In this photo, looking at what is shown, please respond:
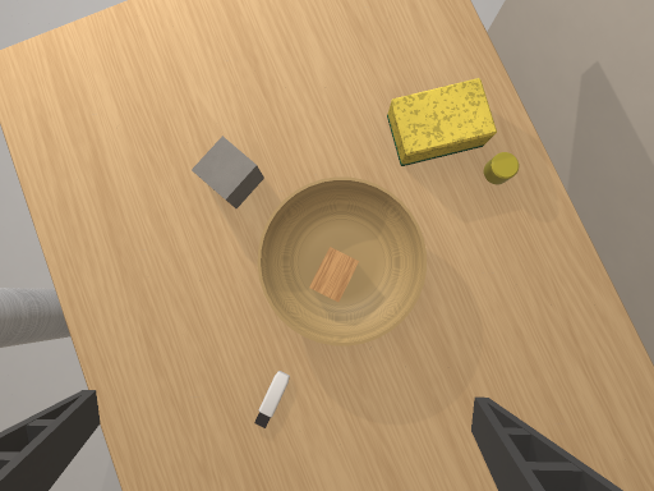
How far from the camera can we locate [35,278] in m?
1.270

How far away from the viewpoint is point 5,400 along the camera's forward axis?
1.228 m

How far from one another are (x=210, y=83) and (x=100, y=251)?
0.690 feet

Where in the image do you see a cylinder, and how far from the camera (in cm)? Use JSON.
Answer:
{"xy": [501, 168], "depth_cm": 40.6}

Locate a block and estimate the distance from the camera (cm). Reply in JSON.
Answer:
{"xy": [334, 274], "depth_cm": 39.3}

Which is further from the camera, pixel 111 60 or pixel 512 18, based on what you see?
pixel 512 18

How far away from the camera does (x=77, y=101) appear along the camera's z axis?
448 millimetres

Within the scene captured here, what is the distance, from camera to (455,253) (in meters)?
0.421

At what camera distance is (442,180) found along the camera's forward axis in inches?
16.95

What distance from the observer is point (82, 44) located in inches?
17.95

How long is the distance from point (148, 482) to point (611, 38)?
833mm

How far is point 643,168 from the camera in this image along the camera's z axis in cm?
66.0

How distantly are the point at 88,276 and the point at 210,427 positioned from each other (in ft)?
0.642

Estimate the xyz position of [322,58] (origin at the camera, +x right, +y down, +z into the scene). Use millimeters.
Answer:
(-5, -202, 449)

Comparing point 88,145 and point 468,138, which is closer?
point 468,138

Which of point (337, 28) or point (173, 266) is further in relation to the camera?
point (337, 28)

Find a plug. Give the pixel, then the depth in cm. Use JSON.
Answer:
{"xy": [272, 398], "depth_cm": 40.1}

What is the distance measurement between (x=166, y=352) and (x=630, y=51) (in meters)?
0.736

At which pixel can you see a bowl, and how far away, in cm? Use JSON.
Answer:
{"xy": [355, 233], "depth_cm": 42.2}

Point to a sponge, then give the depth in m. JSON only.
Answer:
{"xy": [441, 122], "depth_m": 0.400}

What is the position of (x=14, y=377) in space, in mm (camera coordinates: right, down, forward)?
(-927, 392, 1235)

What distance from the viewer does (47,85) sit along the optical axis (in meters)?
0.451
